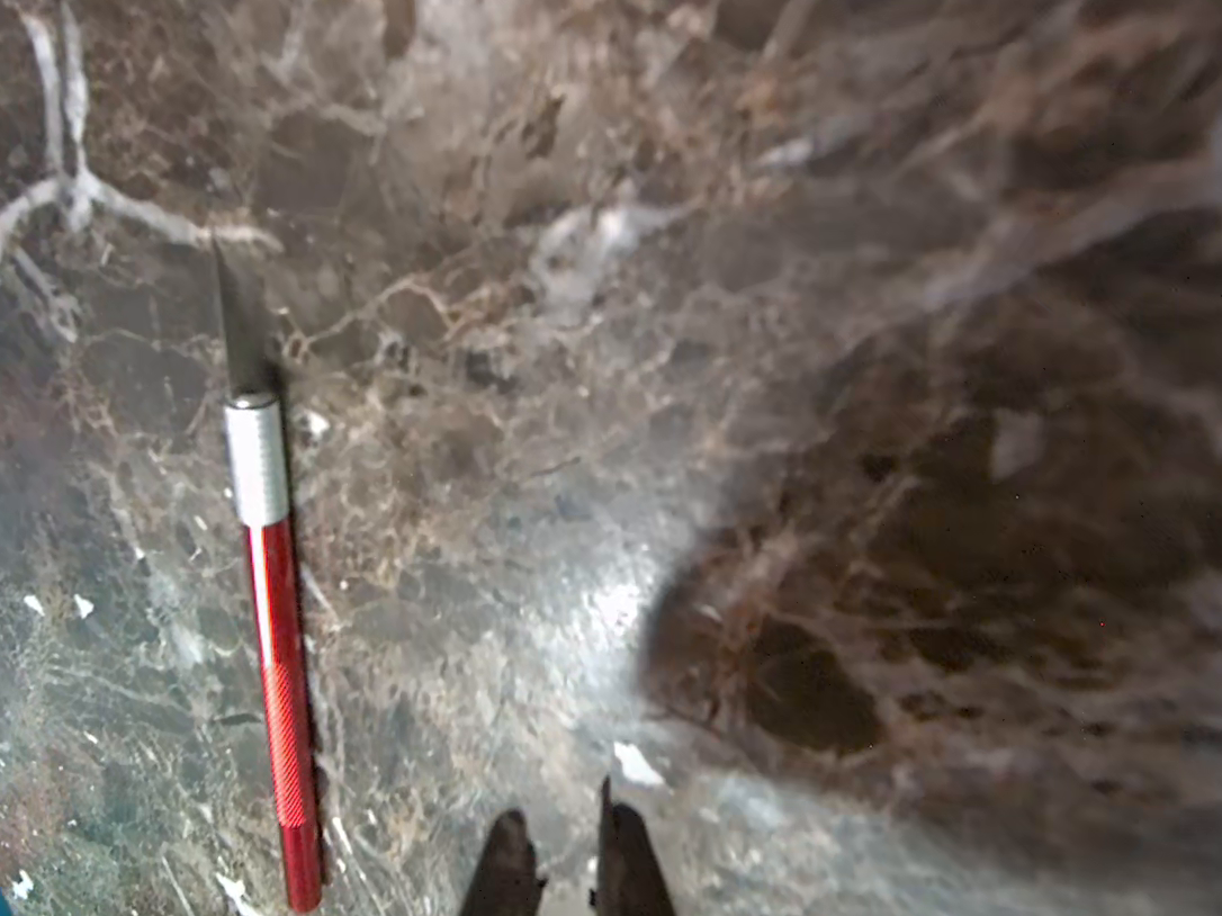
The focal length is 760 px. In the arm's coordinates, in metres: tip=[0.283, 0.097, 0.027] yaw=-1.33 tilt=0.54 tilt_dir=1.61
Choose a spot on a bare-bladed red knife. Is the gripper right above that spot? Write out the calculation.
Bare-bladed red knife: pixel (255, 403)
Spot straight below the gripper: (621, 749)
Gap right in the picture ≈ -0.060 m
Gap up in the picture ≈ 0.040 m
Picture right, in the arm's axes = (cos(yaw), sin(yaw)) = (cos(-1.33), sin(-1.33)) = (0.238, -0.971)
Picture up, in the arm's axes = (-sin(yaw), cos(yaw)) = (0.971, 0.238)
Move = gap right × picture right + gap up × picture up = -0.060 × (0.238, -0.971) + 0.040 × (0.971, 0.238) = (0.025, 0.068) m
Goal = tip + move = (0.283, 0.097) + (0.025, 0.068) = (0.308, 0.165) m
Distance to move = √(0.025² + 0.068²) = 0.072 m
Lined up (within 0.02 m)? 0.072 ≥ 0.02, so no
